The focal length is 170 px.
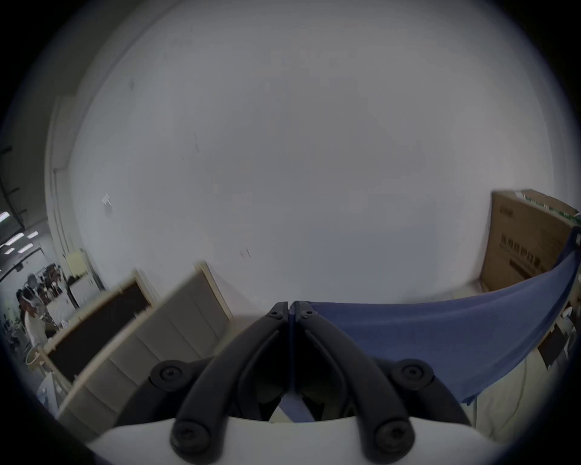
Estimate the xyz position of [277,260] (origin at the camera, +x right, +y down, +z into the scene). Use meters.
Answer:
(-0.059, 0.120, 0.754)

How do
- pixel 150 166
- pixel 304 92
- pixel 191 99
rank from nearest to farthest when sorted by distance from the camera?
1. pixel 304 92
2. pixel 191 99
3. pixel 150 166

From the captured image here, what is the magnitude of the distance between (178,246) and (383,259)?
105.3 cm

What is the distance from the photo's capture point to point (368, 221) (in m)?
0.61

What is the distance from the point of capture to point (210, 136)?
0.61 metres

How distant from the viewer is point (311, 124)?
0.53m

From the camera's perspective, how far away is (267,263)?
770 mm

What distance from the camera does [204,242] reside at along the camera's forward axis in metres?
0.80

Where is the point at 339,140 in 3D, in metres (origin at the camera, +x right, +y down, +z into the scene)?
(0.173, -0.329, 0.534)

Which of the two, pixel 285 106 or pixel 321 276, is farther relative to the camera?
pixel 321 276

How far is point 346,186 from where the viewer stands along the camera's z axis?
58.8cm

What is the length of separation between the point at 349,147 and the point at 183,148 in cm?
72.9

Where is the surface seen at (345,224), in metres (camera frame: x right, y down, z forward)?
(0.208, -0.033, 0.638)

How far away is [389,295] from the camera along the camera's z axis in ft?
2.33

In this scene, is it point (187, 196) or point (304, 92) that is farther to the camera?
point (187, 196)

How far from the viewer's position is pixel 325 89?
47.3 centimetres

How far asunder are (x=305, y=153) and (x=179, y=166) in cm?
60.4

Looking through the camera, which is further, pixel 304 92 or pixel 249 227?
pixel 249 227

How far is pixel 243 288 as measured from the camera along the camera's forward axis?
2.810 ft

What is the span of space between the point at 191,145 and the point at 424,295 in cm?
134.5

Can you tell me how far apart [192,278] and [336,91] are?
3.336 feet

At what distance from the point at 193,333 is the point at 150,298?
94.3 centimetres

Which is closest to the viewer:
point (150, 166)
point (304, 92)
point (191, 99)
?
point (304, 92)
